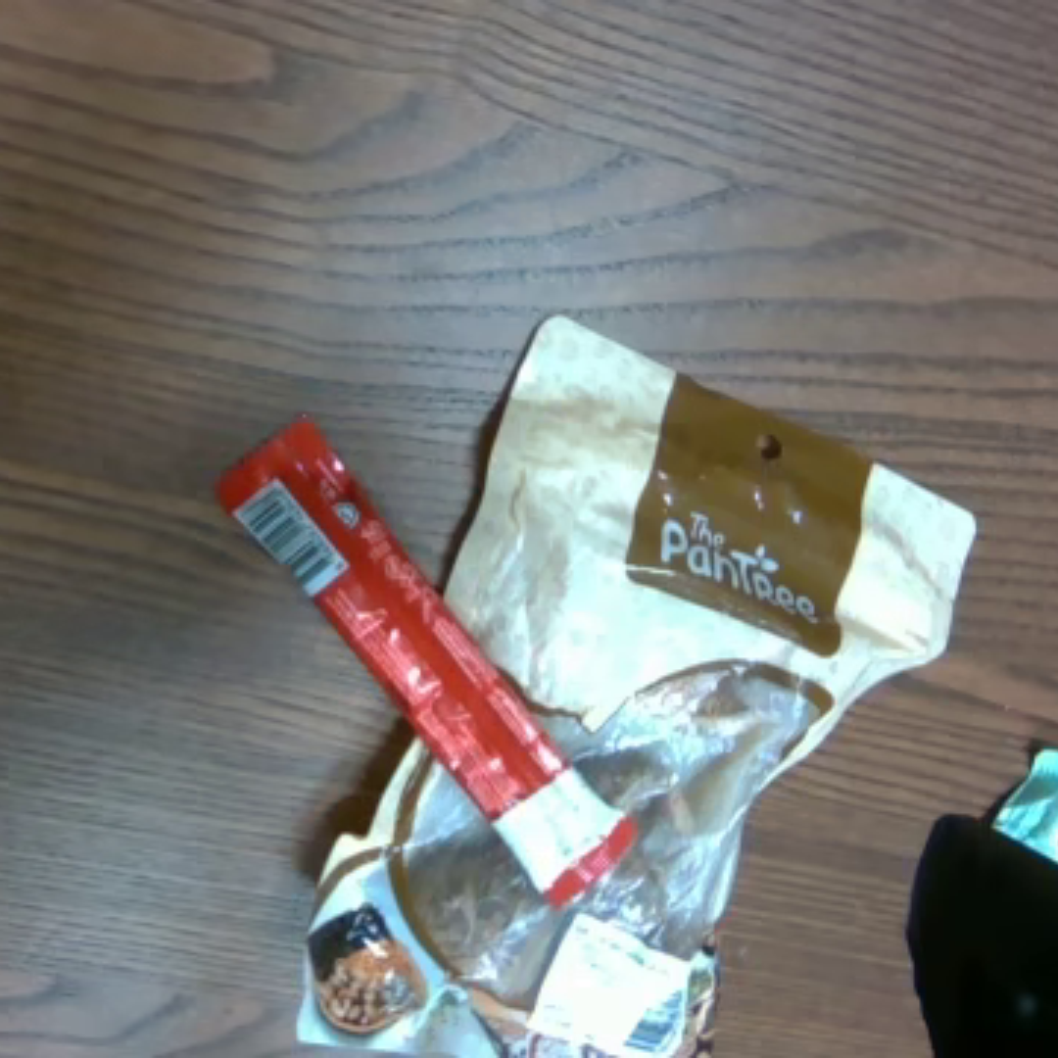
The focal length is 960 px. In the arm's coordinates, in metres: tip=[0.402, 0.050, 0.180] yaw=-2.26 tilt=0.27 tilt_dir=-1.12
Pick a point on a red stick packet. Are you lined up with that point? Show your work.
Red stick packet: at (289, 495)
Where the gripper would land: (313, 518)
Gap right in the picture: about -0.007 m
Gap up in the picture: about 0.006 m
Picture right, in the arm's axes = (cos(yaw), sin(yaw)) = (cos(-2.26), sin(-2.26)) = (-0.636, -0.772)
Picture up, in the arm's axes = (-sin(yaw), cos(yaw)) = (0.772, -0.636)
Move = gap right * picture right + gap up * picture up = -0.007 * (-0.636, -0.772) + 0.006 * (0.772, -0.636) = (0.009, 0.002) m
Target = tip + move = (0.402, 0.050) + (0.009, 0.002) = (0.411, 0.052) m
Distance to move = sqrt(0.009^2 + 0.002^2) = 0.009 m
Lined up (within 0.02 m)? 0.009 < 0.02, so yes
